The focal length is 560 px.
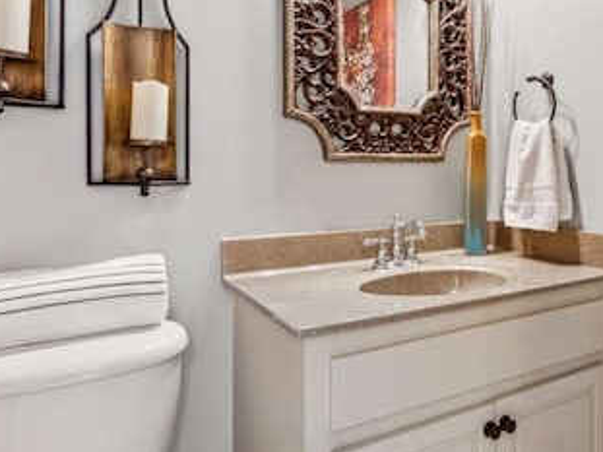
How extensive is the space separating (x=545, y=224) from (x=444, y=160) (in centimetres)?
42

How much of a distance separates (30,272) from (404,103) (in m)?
1.07

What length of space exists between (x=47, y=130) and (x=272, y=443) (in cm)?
86

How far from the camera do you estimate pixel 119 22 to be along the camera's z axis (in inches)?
55.9

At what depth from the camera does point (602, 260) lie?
1454 mm

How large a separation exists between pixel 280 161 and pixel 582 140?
89 cm

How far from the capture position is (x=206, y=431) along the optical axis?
1583mm

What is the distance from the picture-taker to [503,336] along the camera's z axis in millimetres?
1267

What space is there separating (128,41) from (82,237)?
0.47 m

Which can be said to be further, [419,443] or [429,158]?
[429,158]

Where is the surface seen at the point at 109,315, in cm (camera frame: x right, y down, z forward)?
(-39, 19, 135)

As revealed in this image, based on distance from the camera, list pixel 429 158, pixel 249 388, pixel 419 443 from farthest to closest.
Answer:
1. pixel 429 158
2. pixel 249 388
3. pixel 419 443

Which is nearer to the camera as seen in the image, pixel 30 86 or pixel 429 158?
pixel 30 86

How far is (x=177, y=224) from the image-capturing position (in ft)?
4.96

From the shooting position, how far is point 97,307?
1339 mm

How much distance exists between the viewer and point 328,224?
5.49 feet

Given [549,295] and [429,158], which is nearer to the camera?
[549,295]

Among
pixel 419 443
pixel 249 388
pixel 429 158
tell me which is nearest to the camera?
pixel 419 443

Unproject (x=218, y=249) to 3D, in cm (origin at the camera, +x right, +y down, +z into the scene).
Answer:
(-20, 5, 155)

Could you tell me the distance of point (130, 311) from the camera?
1.37m

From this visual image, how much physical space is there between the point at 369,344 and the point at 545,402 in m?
0.55

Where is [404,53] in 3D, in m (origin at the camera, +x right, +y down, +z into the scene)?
(0.33, -0.55, 1.71)

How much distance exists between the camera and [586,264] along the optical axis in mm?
1502
